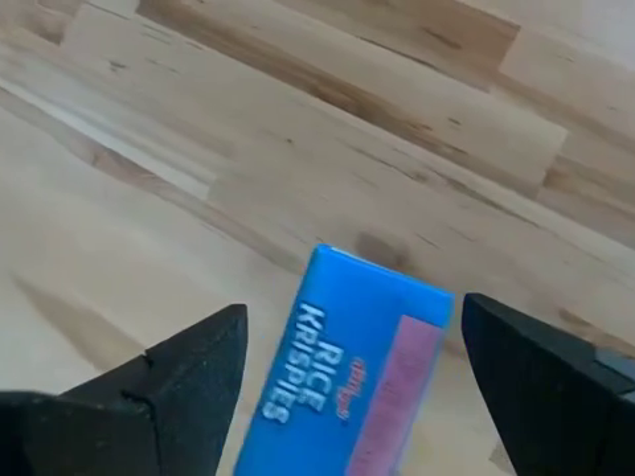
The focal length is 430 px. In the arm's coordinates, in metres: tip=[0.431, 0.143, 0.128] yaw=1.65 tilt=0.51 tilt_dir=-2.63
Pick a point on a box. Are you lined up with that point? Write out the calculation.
Box: at (361, 343)
Spot straight below the gripper: (362, 310)
Offset right in the picture ≈ -0.001 m
Offset up in the picture ≈ -0.008 m
Picture right, in the arm's axes = (cos(yaw), sin(yaw)) = (cos(1.65), sin(1.65)) = (-0.079, 0.997)
Picture up, in the arm's axes = (-sin(yaw), cos(yaw)) = (-0.997, -0.079)
Move = offset right × picture right + offset up × picture up = -0.001 × (-0.079, 0.997) + (-0.008) × (-0.997, -0.079) = (0.008, 0.000) m
New position = tip + move = (0.431, 0.143) + (0.008, 0.000) = (0.439, 0.143) m
Distance to move = √(0.008² + 0.000²) = 0.008 m
Lined up (within 0.02 m)? 0.008 < 0.02, so yes
